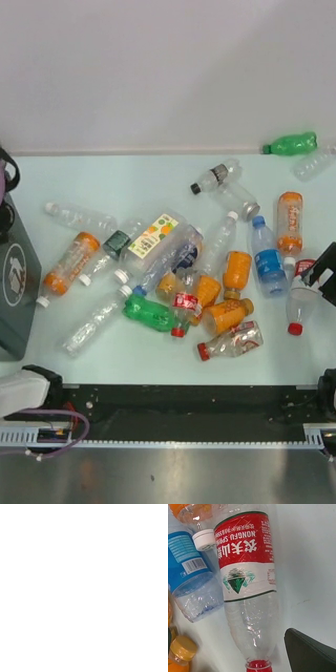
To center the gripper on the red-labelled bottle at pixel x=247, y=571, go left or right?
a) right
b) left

a)

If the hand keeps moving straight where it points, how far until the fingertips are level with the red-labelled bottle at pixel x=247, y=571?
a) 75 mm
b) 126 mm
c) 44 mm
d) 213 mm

a)

